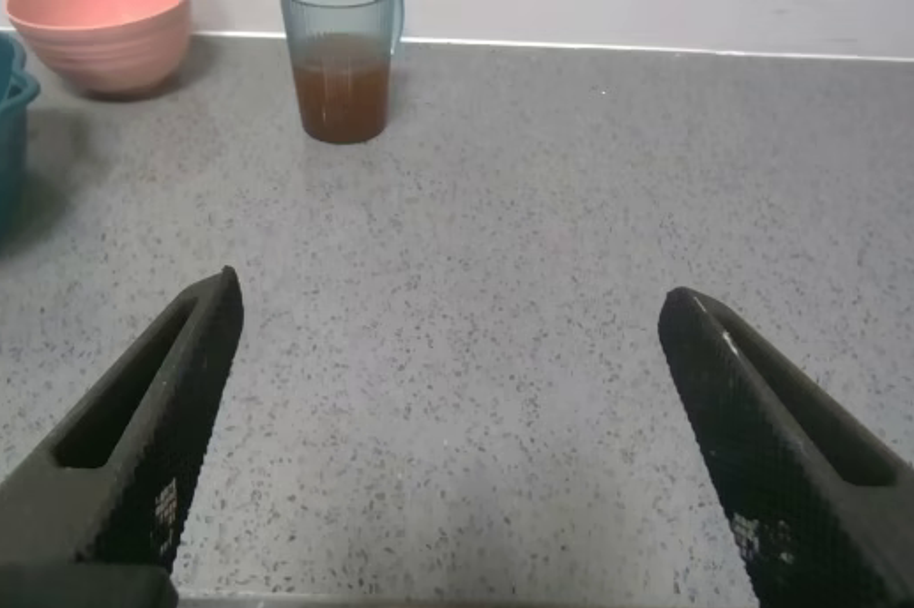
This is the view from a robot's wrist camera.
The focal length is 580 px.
Input: To place the bowl seen at (x=112, y=45) at the liquid, which direction across the image would it travel, left or right?
Output: right
Input: With the gripper fingers opening to 10 centimetres, is the liquid narrow enough to fit between them?
Output: Yes.
